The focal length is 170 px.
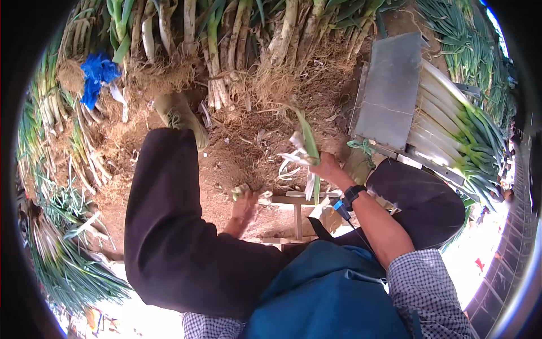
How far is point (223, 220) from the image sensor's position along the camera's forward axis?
64.2 centimetres

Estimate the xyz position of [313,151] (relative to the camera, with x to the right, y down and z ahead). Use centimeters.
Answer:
(10.1, -7.1, 50.4)

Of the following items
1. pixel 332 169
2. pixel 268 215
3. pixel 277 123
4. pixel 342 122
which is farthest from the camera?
pixel 268 215

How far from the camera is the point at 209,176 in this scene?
56.1 cm

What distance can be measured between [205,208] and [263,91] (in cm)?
46.2

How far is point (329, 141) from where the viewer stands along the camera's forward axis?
0.607 m

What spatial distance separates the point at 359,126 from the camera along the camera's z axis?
398mm

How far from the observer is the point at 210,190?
581 millimetres

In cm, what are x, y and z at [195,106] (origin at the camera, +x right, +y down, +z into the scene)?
(-25.2, -20.8, 45.4)

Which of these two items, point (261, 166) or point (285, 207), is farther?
point (285, 207)

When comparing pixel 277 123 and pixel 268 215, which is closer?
pixel 277 123

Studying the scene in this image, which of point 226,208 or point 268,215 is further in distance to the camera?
point 268,215

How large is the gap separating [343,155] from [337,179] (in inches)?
9.67

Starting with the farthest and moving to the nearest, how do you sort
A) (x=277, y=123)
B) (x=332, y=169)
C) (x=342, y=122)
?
(x=342, y=122) → (x=277, y=123) → (x=332, y=169)

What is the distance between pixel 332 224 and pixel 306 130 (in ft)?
1.658

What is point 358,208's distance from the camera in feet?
1.254

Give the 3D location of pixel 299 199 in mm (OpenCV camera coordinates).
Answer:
(78, 95, 659)

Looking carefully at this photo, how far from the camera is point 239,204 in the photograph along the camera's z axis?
0.536 m

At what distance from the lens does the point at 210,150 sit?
528mm

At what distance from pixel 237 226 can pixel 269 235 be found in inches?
11.79

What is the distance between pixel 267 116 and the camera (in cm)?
51.7

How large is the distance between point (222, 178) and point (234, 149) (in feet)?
0.381

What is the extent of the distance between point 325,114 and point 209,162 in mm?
429
